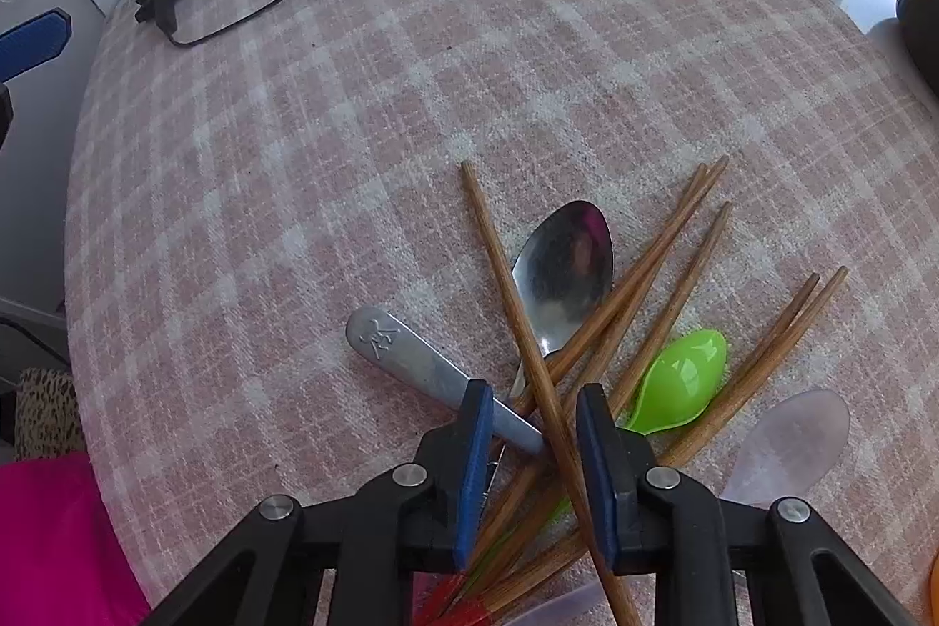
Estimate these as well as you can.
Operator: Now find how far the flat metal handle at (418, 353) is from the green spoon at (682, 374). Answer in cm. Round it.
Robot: 9 centimetres
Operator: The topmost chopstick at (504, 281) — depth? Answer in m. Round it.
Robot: 0.15 metres
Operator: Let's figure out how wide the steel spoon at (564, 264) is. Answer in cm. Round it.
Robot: 4 centimetres
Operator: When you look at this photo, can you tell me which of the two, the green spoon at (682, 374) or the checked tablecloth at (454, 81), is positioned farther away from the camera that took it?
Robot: The checked tablecloth
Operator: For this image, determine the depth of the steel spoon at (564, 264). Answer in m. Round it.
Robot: 0.15 metres
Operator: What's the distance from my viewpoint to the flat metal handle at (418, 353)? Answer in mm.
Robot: 134 millimetres
